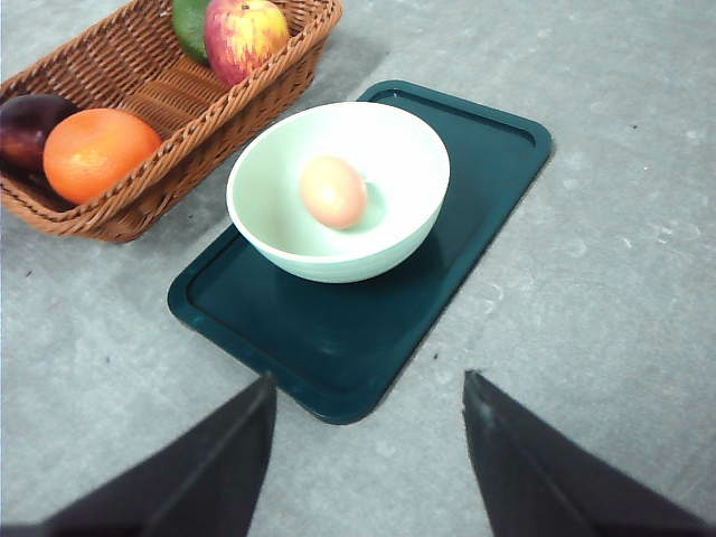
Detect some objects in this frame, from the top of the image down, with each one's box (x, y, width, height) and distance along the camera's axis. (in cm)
brown wicker basket: [0, 0, 342, 242], 46.6 cm
green avocado: [172, 0, 38, 65], 43.6 cm
red yellow apple: [204, 0, 86, 85], 38.8 cm
dark green tray: [169, 81, 383, 343], 30.0 cm
dark purple fruit: [0, 94, 78, 78], 36.1 cm
light green bowl: [227, 102, 223, 181], 33.9 cm
orange fruit: [43, 109, 118, 95], 33.2 cm
brown egg: [300, 156, 68, 73], 32.7 cm

